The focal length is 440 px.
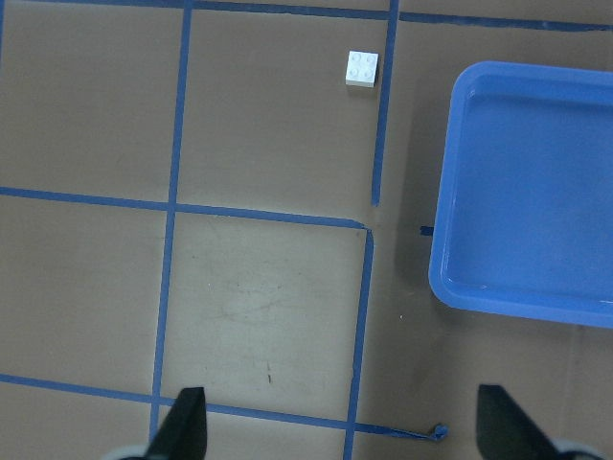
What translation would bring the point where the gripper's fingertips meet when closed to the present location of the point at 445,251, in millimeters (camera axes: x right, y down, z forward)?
(137, -36, 324)

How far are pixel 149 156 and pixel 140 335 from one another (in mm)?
220

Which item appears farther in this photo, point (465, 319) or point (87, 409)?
point (87, 409)

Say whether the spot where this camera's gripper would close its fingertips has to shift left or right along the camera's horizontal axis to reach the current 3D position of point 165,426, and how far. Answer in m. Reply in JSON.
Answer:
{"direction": "left", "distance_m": 0.051}

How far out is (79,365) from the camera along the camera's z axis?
0.556 metres

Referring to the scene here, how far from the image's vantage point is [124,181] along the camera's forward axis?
1.777ft

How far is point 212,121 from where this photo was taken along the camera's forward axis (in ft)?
1.737

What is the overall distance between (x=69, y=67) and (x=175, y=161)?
177 mm

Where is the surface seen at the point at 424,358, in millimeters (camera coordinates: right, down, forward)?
(135, 148, 517)

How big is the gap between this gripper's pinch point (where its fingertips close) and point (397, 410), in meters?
0.404

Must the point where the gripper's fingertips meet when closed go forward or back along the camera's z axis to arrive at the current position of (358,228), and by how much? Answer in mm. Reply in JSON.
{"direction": "forward", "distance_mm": 358}

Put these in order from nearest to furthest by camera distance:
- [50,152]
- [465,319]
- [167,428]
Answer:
[167,428] < [465,319] < [50,152]

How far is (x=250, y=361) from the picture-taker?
1.759 feet

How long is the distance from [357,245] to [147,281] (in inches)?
10.24

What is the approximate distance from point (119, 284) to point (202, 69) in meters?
0.279

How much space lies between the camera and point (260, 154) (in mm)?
526

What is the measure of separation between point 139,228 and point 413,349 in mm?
358

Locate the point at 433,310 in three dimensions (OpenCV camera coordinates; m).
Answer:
(0.144, 0.090, 0.514)

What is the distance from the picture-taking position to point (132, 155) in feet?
1.770

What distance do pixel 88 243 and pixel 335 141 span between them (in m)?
0.328

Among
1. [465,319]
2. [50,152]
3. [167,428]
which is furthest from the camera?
[50,152]

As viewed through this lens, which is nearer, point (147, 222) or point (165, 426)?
point (165, 426)

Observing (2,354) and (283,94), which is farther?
(2,354)

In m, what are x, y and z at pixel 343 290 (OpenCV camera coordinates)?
(0.041, 0.069, 0.523)

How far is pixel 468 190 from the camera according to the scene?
50.4 centimetres

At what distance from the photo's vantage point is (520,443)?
11.5cm

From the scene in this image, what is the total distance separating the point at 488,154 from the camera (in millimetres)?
500
